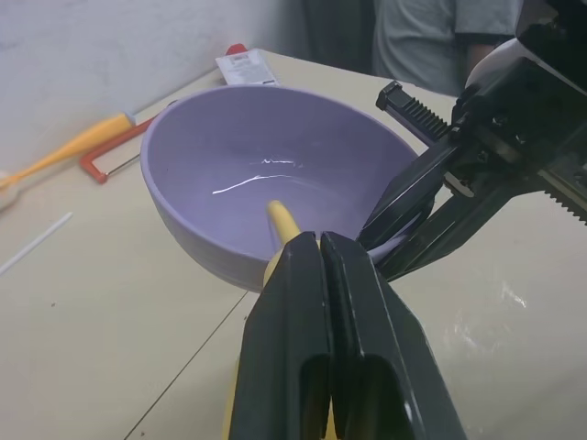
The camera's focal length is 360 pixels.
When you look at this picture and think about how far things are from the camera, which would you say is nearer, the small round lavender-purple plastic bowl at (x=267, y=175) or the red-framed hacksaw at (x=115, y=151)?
The small round lavender-purple plastic bowl.
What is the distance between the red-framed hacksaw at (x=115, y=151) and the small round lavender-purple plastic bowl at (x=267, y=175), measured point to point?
45.6 centimetres.
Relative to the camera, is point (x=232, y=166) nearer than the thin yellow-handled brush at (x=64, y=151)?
Yes.
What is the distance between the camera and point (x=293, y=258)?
7.6 centimetres.
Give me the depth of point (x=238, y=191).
20.5 centimetres.
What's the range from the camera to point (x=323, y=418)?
6.3 centimetres.
